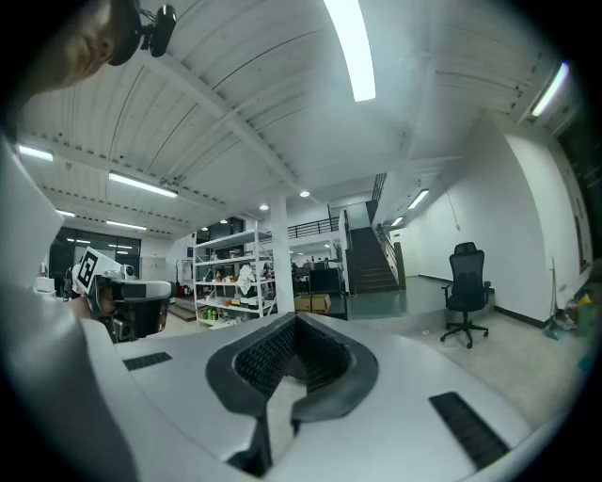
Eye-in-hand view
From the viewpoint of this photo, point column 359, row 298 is 317 cm away.
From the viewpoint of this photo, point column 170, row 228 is 420 cm away.
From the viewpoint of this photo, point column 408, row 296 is 257 cm away.
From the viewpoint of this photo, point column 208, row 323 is 247 cm away.
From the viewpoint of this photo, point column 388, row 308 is 217 cm away.
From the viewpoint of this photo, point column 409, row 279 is 437 cm away.
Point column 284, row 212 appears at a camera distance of 279 cm.
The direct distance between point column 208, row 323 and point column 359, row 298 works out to 345 cm.
